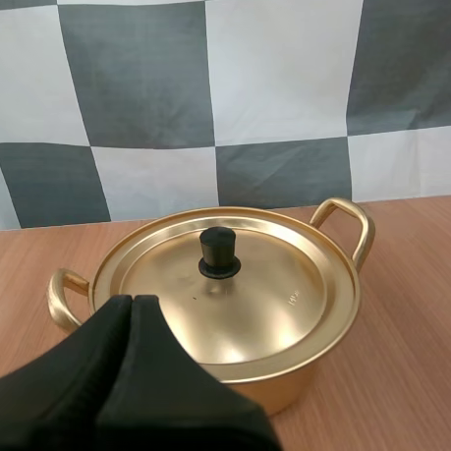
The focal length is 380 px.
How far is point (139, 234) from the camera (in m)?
0.304
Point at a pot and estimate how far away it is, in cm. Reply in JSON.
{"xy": [257, 291], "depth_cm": 22.8}
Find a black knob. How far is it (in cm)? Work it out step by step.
Position in the image: (220, 263)
Edge pixels: (220, 227), (220, 278)
Apparent span = 278 - 227 = 51 px
Physical span ≈ 3.2 cm
Depth = focal length * physical span / apparent span = 380 * 3.2 / 51 = 23.8 cm
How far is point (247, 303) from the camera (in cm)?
22.1
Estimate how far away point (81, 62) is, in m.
0.424
